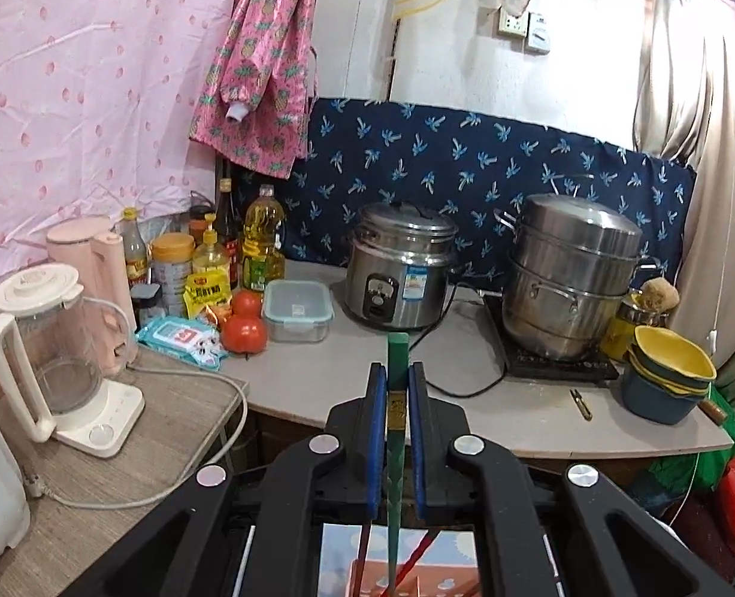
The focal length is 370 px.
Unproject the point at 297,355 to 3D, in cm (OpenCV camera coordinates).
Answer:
(-14.0, 11.3, 72.1)

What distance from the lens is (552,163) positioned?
34.24 inches

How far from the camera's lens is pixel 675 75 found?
2.125 ft

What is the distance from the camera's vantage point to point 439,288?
828 millimetres

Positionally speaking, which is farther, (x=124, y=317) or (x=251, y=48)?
(x=251, y=48)

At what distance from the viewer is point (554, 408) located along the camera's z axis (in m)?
0.638

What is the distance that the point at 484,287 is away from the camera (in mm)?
1113

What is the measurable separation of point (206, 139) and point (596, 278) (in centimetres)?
90.0

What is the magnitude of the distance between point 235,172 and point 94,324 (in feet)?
2.222

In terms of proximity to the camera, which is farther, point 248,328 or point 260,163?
point 260,163

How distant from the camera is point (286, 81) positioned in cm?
79.4

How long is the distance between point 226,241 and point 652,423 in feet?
3.542

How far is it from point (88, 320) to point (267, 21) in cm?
76.0

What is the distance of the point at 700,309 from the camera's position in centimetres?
74.8

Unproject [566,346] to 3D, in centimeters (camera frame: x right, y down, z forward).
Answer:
(41.4, 10.6, 68.7)

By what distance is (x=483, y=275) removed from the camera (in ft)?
3.588

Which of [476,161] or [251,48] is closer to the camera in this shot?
[251,48]

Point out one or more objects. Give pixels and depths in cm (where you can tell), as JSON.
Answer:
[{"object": "rice cooker", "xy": [402, 272], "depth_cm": 76.9}, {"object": "green chopstick", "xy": [396, 367]}, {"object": "kettle", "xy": [61, 361]}, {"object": "counter", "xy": [516, 415], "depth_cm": 61.3}]
